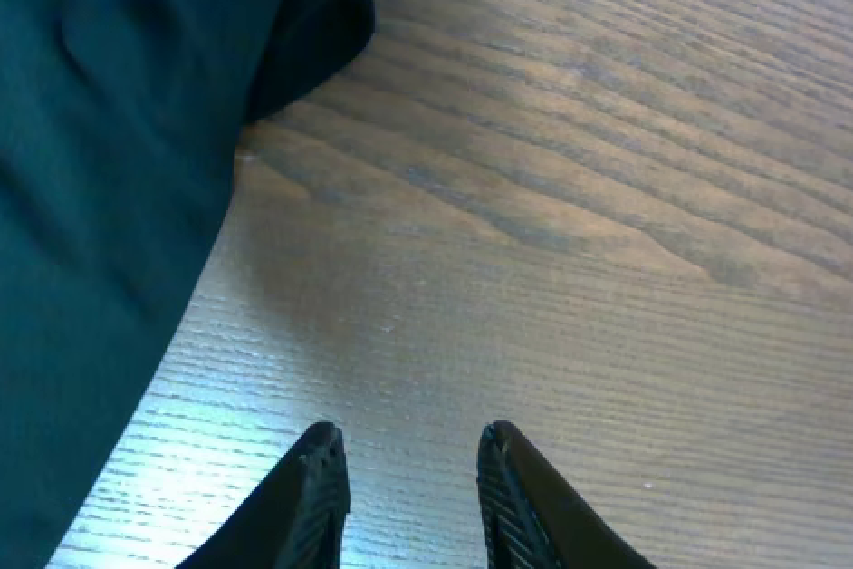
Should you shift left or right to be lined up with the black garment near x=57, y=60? Left
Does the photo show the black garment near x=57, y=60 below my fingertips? No
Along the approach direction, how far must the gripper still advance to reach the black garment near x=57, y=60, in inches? 3.8 in
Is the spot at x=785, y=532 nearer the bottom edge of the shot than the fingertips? Yes
